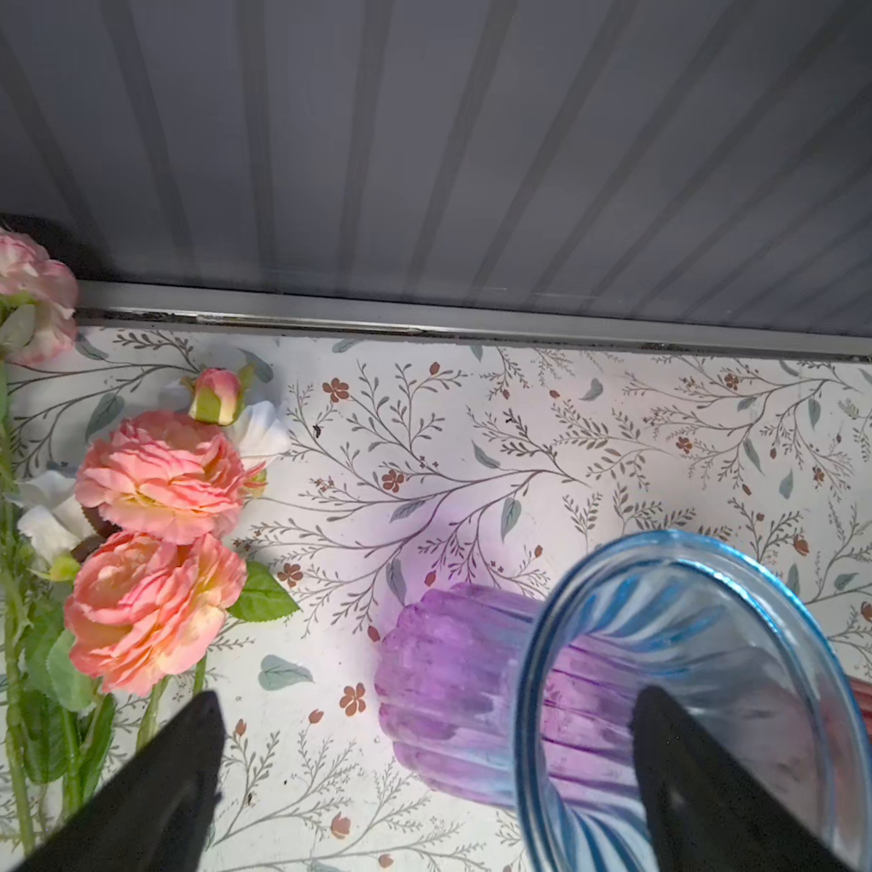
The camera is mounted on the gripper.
**Question:** To make space for a caption beside the purple-blue vase, away from the coral rose at [153, 597], should the image be padded on the right or left edge?
**Answer:** right

**Question:** If the robot exchanged the positions of the purple-blue vase and the coral rose at [153, 597], would the coral rose at [153, 597] appear on the left or right of the purple-blue vase?
**Answer:** right

**Question:** If a background remover erased everything farther away than the nearer of the purple-blue vase and the coral rose at [153, 597], would the purple-blue vase survive?
**Answer:** yes

